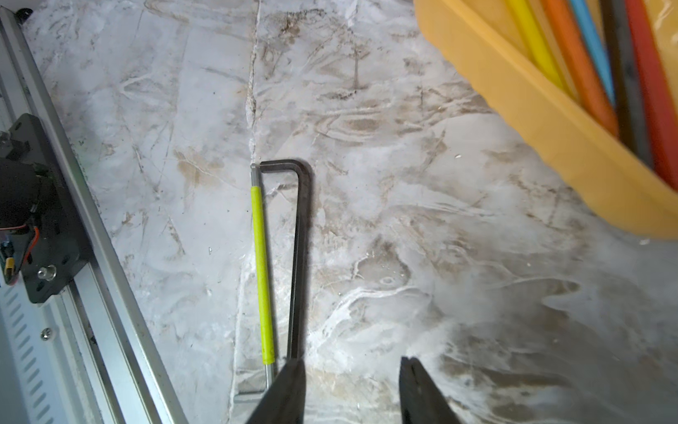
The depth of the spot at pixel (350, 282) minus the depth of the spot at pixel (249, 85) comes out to -6 centimetres.
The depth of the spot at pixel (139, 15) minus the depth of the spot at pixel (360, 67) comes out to 10 centimetres.
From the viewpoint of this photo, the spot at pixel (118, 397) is 23 centimetres away.
